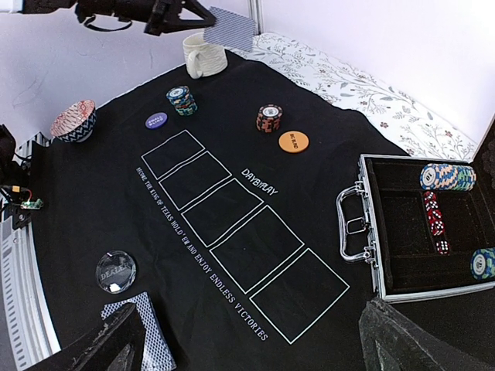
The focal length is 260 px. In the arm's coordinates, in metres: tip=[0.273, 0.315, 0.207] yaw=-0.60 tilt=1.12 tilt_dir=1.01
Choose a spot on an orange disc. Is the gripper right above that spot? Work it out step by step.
Orange disc: pixel (292, 142)
Spot straight below the gripper: (269, 346)
Offset right in the picture ≈ 0.054 m
Offset up in the picture ≈ 0.294 m
Picture right, in the arm's axes = (cos(yaw), sin(yaw)) = (cos(-0.60), sin(-0.60)) = (0.825, -0.565)
Picture up, in the arm's axes = (-sin(yaw), cos(yaw)) = (0.565, 0.825)
Move = offset right · picture right + offset up · picture up = 0.054 · (0.825, -0.565) + 0.294 · (0.565, 0.825) = (0.211, 0.212) m
New position = tip + move = (0.273, 0.315) + (0.211, 0.212) = (0.484, 0.527) m
Distance to move = √(0.211² + 0.212²) = 0.299 m
Lined up (within 0.02 m)? 0.299 ≥ 0.02, so no
